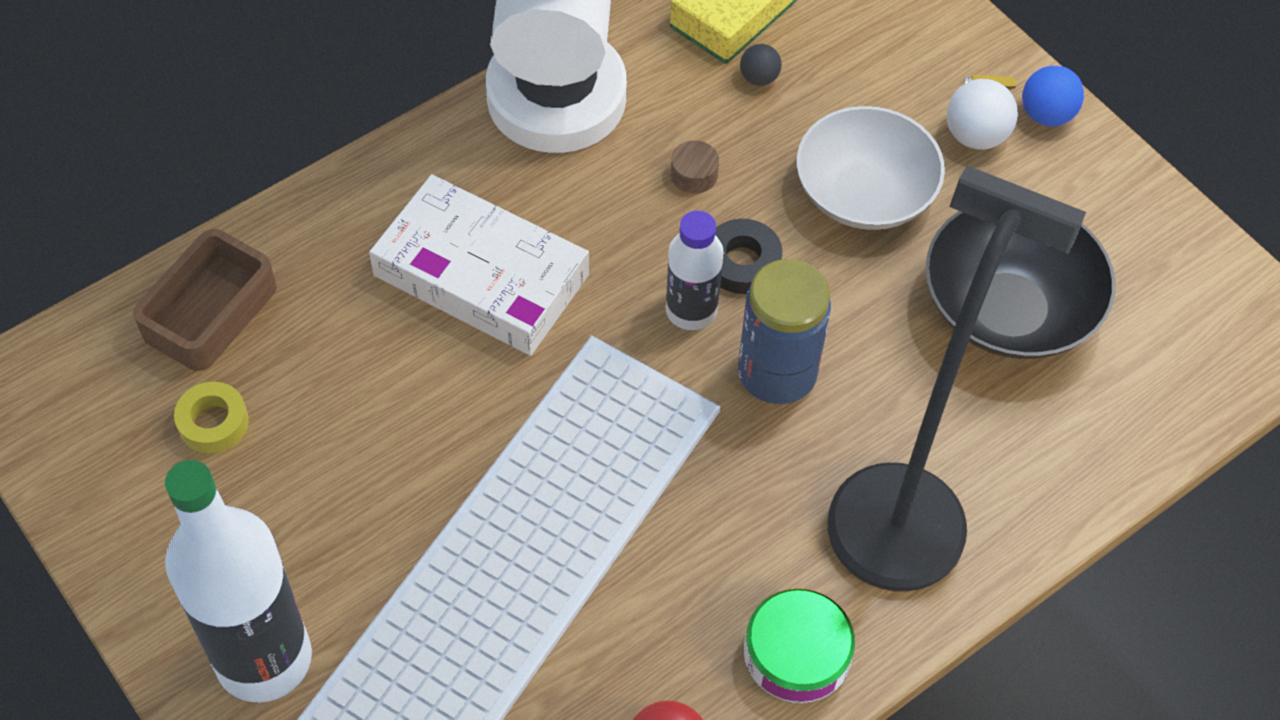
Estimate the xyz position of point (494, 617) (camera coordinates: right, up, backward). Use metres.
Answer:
(-0.115, -0.203, -1.430)

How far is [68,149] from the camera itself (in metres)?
2.562

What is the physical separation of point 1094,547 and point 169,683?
0.751 metres

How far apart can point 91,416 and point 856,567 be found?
655 mm

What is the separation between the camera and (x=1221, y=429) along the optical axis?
5.083 ft

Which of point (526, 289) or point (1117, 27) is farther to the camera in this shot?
point (1117, 27)

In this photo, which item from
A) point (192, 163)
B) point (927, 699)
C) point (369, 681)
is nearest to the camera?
point (369, 681)

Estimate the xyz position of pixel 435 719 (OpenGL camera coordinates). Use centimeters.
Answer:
(-15.6, -27.5, -138.6)

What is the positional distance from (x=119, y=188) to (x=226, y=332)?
105.9cm

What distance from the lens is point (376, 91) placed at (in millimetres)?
2626

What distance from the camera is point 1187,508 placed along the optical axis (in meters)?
2.299

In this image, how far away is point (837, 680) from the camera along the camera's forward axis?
4.583ft

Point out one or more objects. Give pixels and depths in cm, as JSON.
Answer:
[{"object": "ball", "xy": [981, 114], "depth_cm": 165.0}]

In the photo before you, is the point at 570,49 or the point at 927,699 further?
the point at 927,699

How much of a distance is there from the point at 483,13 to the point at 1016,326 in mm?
1339

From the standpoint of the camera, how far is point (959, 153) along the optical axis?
1698 mm

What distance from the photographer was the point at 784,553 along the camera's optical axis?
4.861 feet

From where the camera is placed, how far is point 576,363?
1.556m
